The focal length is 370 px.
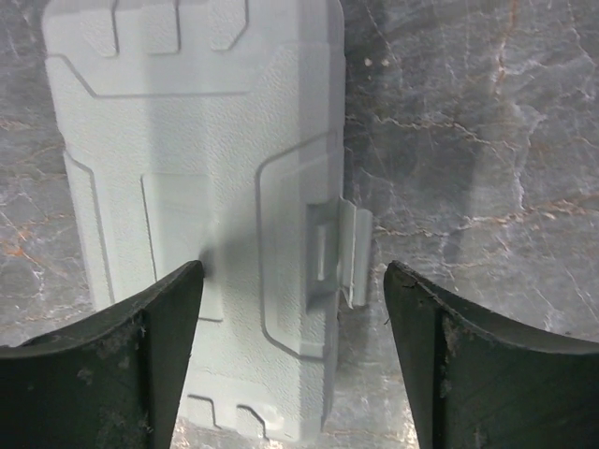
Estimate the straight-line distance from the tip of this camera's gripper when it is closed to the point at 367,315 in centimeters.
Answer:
6.5

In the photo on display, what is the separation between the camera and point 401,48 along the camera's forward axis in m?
0.152

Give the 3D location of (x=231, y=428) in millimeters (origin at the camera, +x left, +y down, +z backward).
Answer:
(32, 97, -173)

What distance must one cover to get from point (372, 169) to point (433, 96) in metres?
0.040

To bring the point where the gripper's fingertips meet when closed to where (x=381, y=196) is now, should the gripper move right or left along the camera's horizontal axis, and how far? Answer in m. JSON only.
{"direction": "right", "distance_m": 0.041}

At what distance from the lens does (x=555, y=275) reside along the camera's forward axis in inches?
6.41

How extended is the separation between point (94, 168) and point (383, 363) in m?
0.170

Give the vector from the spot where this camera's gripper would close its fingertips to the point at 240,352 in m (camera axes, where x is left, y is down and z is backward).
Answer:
(0.023, 0.037, -0.009)

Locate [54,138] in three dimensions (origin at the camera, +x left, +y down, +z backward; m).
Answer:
(0.141, -0.050, -0.210)

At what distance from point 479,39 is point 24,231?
0.279 metres

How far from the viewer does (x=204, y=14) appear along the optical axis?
4.77 inches

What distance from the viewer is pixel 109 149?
146 millimetres

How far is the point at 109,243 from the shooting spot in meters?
0.161

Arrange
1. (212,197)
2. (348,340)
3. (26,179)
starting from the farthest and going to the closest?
(26,179), (348,340), (212,197)

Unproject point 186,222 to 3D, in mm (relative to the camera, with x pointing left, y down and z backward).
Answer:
(44, -1, -146)

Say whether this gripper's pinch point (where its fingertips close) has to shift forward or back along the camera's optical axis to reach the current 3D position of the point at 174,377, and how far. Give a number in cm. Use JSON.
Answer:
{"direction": "back", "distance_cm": 3.7}

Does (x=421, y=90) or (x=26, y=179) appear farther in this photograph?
(x=26, y=179)

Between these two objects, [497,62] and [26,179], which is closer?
[497,62]

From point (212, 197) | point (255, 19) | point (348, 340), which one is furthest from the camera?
point (348, 340)

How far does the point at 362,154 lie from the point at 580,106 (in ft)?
0.284

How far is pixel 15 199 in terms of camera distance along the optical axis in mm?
232

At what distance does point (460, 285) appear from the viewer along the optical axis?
175mm

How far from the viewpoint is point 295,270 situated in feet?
0.467

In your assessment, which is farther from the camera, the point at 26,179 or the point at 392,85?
the point at 26,179

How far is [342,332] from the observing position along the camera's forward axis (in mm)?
199

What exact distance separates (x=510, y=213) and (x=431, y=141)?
47 millimetres

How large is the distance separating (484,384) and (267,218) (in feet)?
0.289
